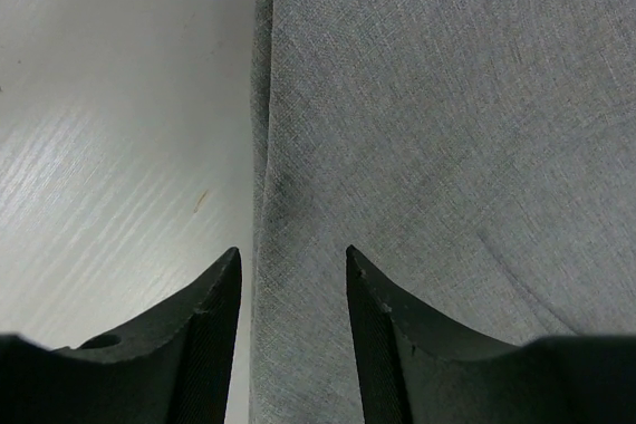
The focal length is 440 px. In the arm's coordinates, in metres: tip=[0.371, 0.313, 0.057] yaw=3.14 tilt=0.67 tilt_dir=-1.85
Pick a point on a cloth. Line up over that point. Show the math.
Cloth: pixel (453, 115)
Where the gripper would land: (277, 232)
Gap right in the picture: about 0.084 m
Gap up in the picture: about 0.042 m
Picture right, in the arm's axes = (cos(yaw), sin(yaw)) = (cos(3.14), sin(3.14)) = (-1.000, 0.002)
Picture up, in the arm's axes = (-sin(yaw), cos(yaw)) = (-0.002, -1.000)
Move = gap right * picture right + gap up * picture up = 0.084 * (-1.000, 0.002) + 0.042 * (-0.002, -1.000) = (-0.084, -0.042) m
Target = tip + move = (0.371, 0.313) + (-0.084, -0.042) = (0.287, 0.271) m
Length of the move = sqrt((-0.084)^2 + (-0.042)^2) = 0.094 m
Lined up before the move (within 0.02 m)? 0.094 >= 0.02, so no
